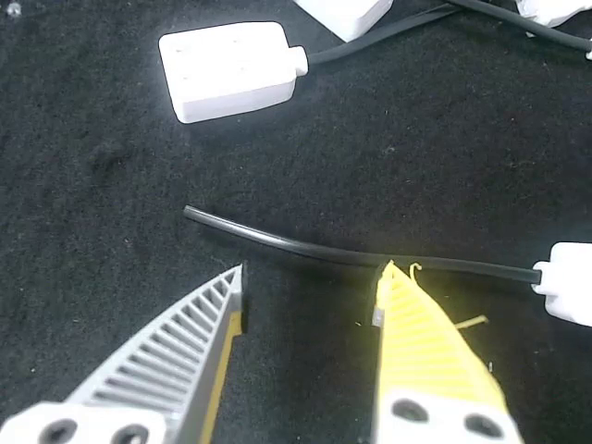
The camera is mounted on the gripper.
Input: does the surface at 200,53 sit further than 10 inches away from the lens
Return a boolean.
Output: False
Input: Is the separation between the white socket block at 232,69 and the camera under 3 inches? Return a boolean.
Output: False
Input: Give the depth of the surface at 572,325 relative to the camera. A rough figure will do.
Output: ~6 inches.
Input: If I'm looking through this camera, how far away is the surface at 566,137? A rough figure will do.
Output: ~7 inches.
